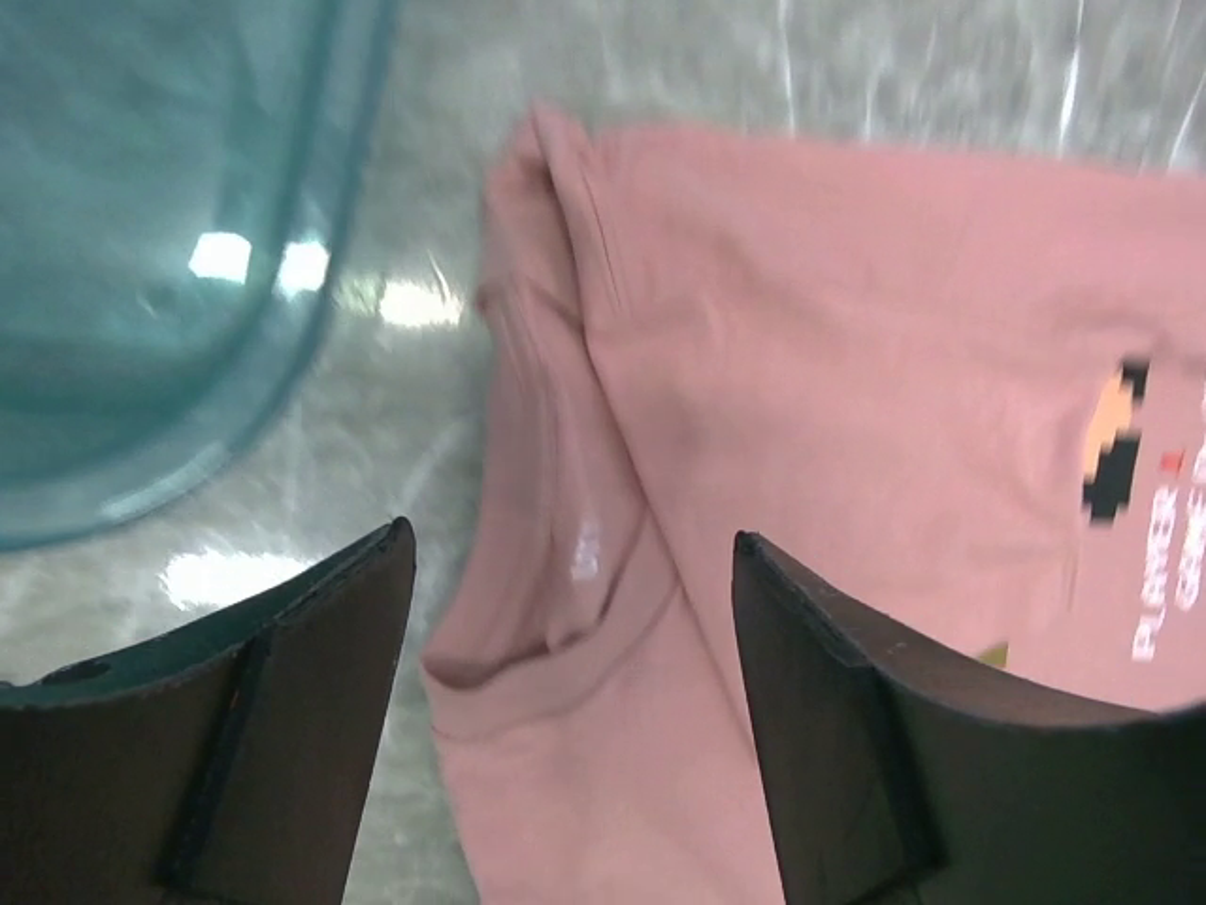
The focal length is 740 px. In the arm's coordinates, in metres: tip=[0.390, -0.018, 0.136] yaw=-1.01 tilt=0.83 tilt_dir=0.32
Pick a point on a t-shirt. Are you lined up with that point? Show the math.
T-shirt: at (914, 366)
Going straight down, the gripper lands at: (502, 480)
Gap right in the picture ≈ 0.162 m
Gap up in the picture ≈ 0.044 m
Picture right, in the arm's axes = (cos(yaw), sin(yaw)) = (cos(-1.01), sin(-1.01)) = (0.532, -0.847)
Picture up, in the arm's axes = (-sin(yaw), cos(yaw)) = (0.847, 0.532)
Move = gap right · picture right + gap up · picture up = 0.162 · (0.532, -0.847) + 0.044 · (0.847, 0.532) = (0.123, -0.114) m
New position = tip + move = (0.390, -0.018) + (0.123, -0.114) = (0.513, -0.132) m
Distance to move = √(0.123² + (-0.114)²) = 0.168 m
Lined up (within 0.02 m)? 0.168 ≥ 0.02, so no
